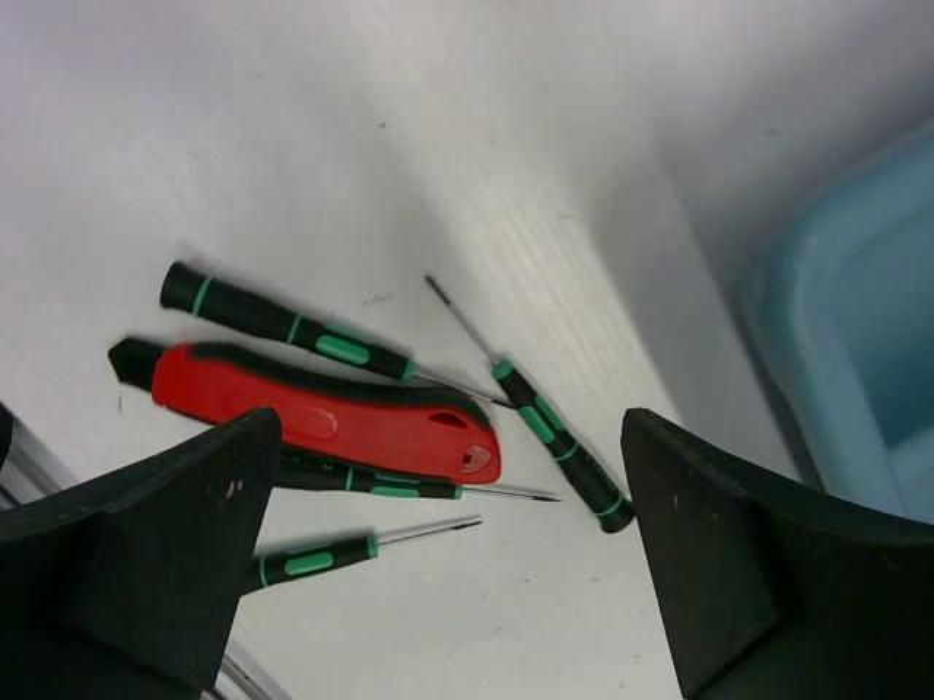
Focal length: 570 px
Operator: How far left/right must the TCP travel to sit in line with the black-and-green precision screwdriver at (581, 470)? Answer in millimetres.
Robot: right 56 mm
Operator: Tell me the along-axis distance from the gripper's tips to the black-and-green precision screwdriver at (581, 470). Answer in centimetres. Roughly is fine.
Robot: around 4 cm
